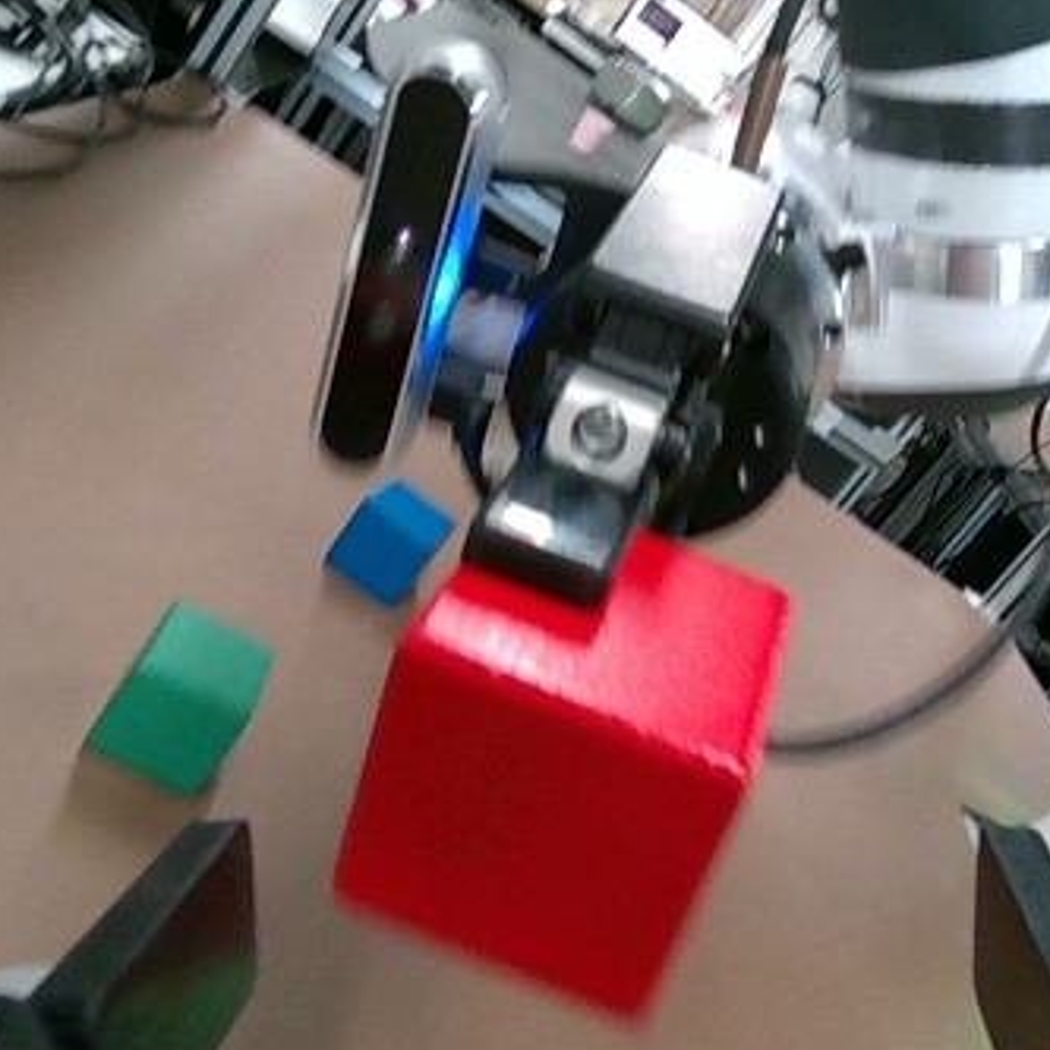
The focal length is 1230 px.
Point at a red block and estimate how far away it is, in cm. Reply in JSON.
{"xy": [565, 755], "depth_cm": 25.8}
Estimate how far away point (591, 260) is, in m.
0.312
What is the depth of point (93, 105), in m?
1.161
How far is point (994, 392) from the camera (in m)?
0.423
